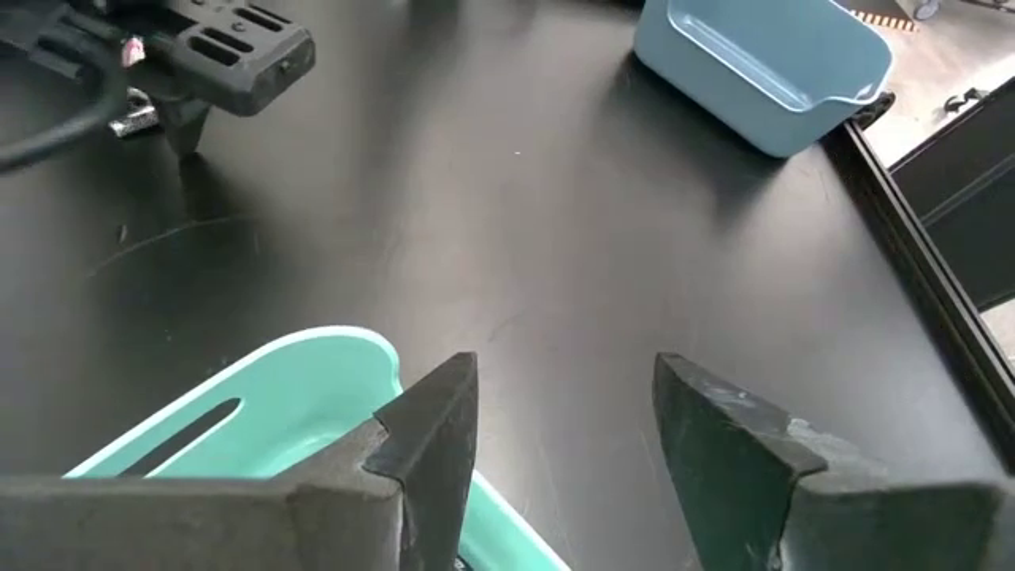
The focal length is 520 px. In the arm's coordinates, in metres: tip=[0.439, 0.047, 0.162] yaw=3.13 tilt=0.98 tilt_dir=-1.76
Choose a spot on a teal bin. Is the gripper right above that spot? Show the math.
Teal bin: at (311, 383)
Spot straight below the gripper: (444, 521)
Error right in the picture ~ -0.065 m
Error up in the picture ~ 0.038 m
Picture right, in the arm's axes = (cos(yaw), sin(yaw)) = (cos(3.13), sin(3.13)) = (-1.000, 0.012)
Picture up, in the arm's axes = (-sin(yaw), cos(yaw)) = (-0.012, -1.000)
Move = error right * picture right + error up * picture up = -0.065 * (-1.000, 0.012) + 0.038 * (-0.012, -1.000) = (0.065, -0.039) m
Target = tip + move = (0.439, 0.047) + (0.065, -0.039) = (0.504, 0.008) m
Distance to move = sqrt(0.065**2 + (-0.039)**2) = 0.076 m
Lined up (within 0.02 m)? 0.076 >= 0.02, so no
